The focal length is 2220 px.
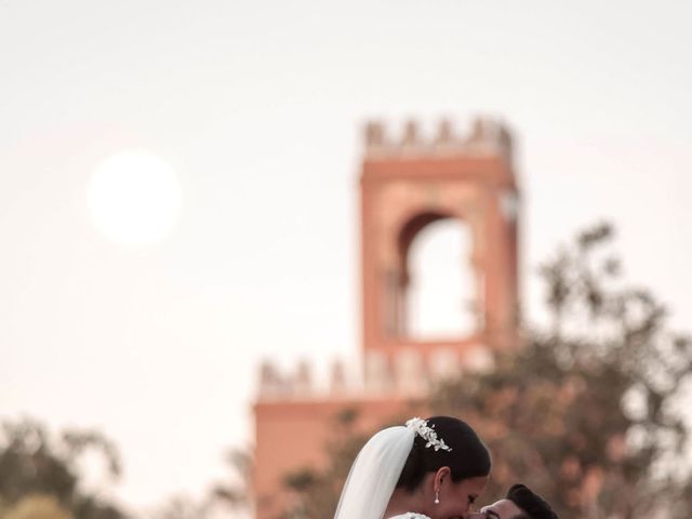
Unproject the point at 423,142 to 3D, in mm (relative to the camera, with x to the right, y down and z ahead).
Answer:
(1495, -2269, 42875)

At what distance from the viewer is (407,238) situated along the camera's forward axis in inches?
1817

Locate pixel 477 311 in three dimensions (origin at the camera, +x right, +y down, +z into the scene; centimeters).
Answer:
(159, 63, 2683)

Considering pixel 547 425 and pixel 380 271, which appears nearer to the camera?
pixel 547 425

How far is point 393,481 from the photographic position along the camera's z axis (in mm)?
4773

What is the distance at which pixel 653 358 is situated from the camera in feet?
81.3

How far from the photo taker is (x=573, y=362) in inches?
1008

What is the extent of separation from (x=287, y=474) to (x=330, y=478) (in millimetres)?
3685

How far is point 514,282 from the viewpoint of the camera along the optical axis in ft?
143

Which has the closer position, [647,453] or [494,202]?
[647,453]

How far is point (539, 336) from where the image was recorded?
84.6 ft

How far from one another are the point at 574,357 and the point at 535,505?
2107 cm

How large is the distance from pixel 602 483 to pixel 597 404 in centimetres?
90

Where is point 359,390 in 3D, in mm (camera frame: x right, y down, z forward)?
(234, 2274, 38375)

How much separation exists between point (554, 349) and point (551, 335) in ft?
0.61

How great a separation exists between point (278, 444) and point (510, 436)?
537 inches

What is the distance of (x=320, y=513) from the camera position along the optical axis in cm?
2981

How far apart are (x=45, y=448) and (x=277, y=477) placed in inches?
316

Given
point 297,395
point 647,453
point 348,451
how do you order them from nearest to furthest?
1. point 647,453
2. point 348,451
3. point 297,395

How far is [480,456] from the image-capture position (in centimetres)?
471

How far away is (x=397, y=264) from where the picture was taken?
141 feet

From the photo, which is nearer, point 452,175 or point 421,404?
point 421,404

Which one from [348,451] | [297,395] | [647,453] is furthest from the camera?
[297,395]
